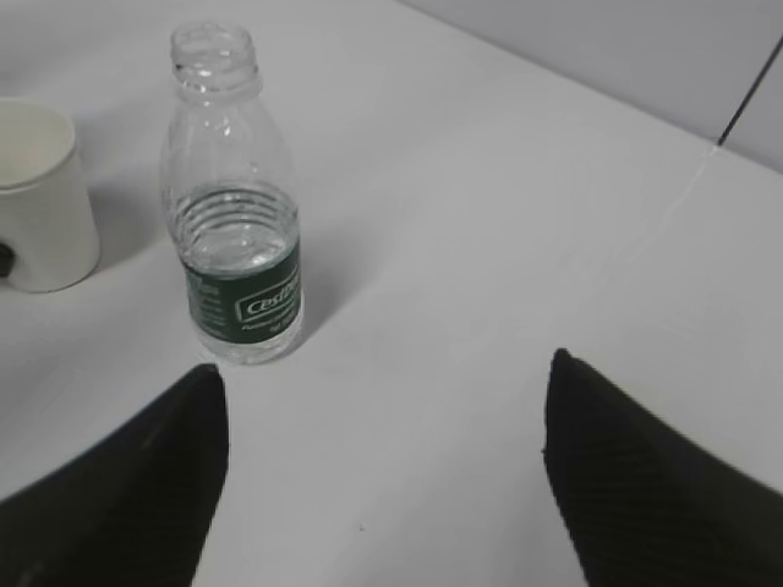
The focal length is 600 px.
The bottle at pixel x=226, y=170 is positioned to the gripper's left.
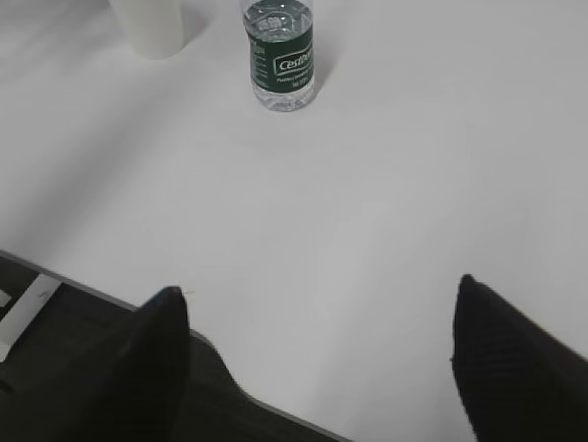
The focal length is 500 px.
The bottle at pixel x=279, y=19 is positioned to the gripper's left.
